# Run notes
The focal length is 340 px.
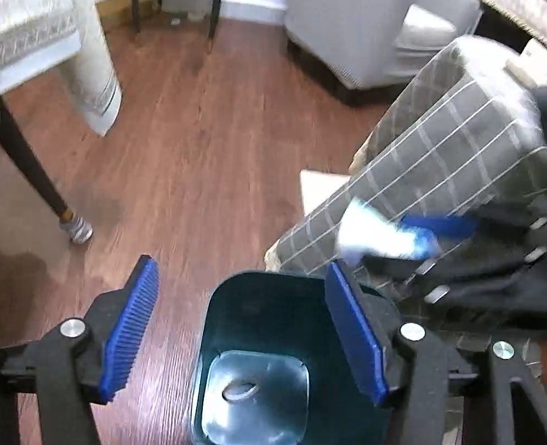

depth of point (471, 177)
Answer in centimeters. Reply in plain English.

Measured from the camera, point (471, 177) is 26.5 centimeters away.

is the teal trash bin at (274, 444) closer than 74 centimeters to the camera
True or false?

True

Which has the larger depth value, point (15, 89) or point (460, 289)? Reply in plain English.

Between point (15, 89) and point (460, 289), the one lying at greater depth is point (15, 89).

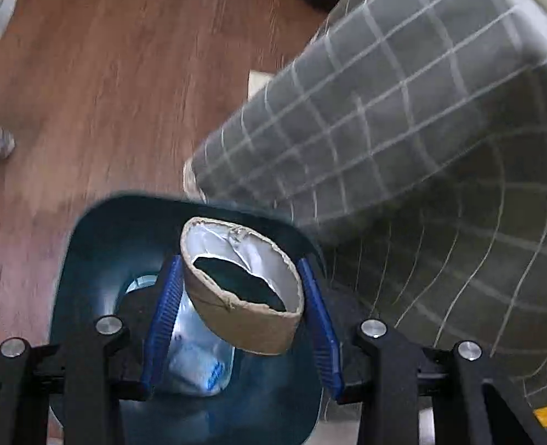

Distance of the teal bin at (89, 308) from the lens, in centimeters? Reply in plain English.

The distance between the camera and the teal bin at (89, 308) comes out to 30.8 centimeters.

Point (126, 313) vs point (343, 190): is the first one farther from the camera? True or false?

False

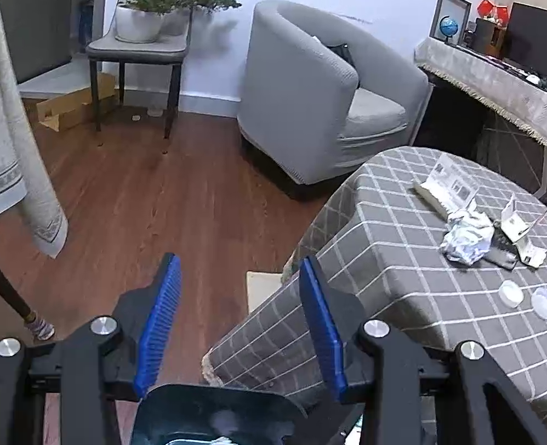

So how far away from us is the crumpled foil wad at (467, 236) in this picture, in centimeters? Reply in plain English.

The estimated depth of the crumpled foil wad at (467, 236) from the camera is 31.0 centimeters.

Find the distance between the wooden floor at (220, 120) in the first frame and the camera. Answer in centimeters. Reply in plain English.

The wooden floor at (220, 120) in the first frame appears at a camera distance of 94.5 centimeters.

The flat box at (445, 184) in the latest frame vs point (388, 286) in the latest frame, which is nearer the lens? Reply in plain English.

When the flat box at (445, 184) in the latest frame and point (388, 286) in the latest frame are compared by distance to the camera, the closer is point (388, 286) in the latest frame.

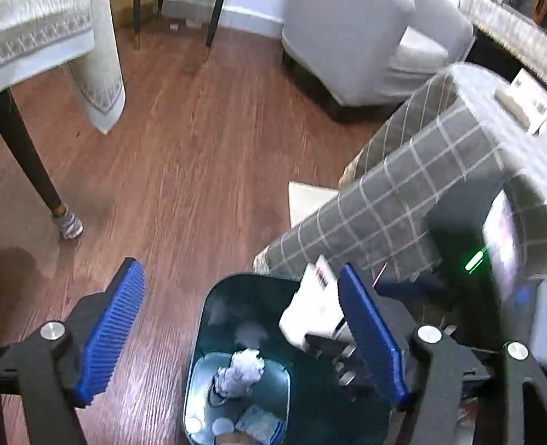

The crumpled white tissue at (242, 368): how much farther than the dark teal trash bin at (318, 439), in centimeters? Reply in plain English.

Compared with the dark teal trash bin at (318, 439), the crumpled white tissue at (242, 368) is farther from the lens by 10.6 centimeters.

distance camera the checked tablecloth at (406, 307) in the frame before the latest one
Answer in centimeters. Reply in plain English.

From where the picture was taken, the checked tablecloth at (406, 307) in the frame before the latest one is about 27.2 centimeters away.

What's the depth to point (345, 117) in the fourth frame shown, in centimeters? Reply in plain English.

The z-distance from the camera to point (345, 117) in the fourth frame shown is 122.8 centimeters.

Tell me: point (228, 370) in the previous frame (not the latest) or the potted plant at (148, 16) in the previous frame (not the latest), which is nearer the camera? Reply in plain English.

Of the two, point (228, 370) in the previous frame (not the latest) and the potted plant at (148, 16) in the previous frame (not the latest), the one nearest the camera is point (228, 370) in the previous frame (not the latest).

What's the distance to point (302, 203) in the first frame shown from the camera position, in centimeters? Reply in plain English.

Point (302, 203) in the first frame shown lies at roughly 82.4 centimeters from the camera.

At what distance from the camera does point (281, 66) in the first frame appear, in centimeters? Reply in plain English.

The camera depth at point (281, 66) in the first frame is 122.3 centimeters.

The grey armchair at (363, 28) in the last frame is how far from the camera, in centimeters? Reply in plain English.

Looking through the camera, the grey armchair at (363, 28) in the last frame is about 90.7 centimeters away.

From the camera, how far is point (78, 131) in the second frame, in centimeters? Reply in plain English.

From where the picture was taken, point (78, 131) in the second frame is about 55.1 centimeters away.

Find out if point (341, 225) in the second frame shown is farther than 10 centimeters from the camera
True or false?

True

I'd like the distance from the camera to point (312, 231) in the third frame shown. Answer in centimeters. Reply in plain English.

Point (312, 231) in the third frame shown appears at a camera distance of 54.3 centimeters.

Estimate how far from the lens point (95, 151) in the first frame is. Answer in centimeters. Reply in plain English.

The camera sees point (95, 151) in the first frame at a depth of 77.8 centimeters.

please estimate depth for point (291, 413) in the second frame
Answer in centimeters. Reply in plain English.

The distance between the lens and point (291, 413) in the second frame is 28.9 centimeters.

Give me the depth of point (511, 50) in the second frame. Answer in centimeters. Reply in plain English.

The camera depth at point (511, 50) in the second frame is 11.8 centimeters.

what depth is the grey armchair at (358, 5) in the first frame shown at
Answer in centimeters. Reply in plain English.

The range from the camera to the grey armchair at (358, 5) in the first frame shown is 86.6 centimeters.

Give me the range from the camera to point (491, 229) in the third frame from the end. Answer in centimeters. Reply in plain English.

Along the camera's viewing axis, point (491, 229) in the third frame from the end is 17.4 centimeters out.

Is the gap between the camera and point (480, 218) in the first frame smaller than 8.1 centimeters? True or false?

False

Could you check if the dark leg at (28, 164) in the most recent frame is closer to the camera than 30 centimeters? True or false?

False

